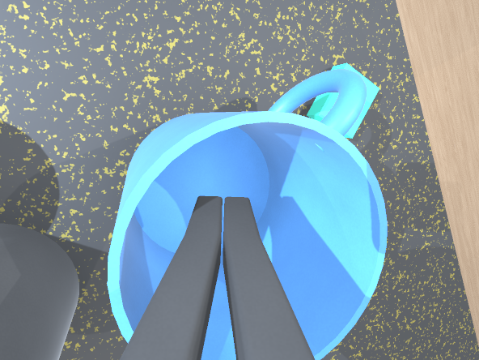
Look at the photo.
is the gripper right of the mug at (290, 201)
no
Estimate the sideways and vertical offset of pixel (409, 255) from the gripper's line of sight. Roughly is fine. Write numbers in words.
fifteen centimetres right, then ten centimetres down
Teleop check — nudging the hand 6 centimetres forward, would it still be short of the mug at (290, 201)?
no
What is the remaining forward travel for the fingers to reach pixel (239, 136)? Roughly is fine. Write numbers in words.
seven centimetres
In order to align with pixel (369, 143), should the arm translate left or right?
right
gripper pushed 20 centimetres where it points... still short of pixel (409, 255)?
no
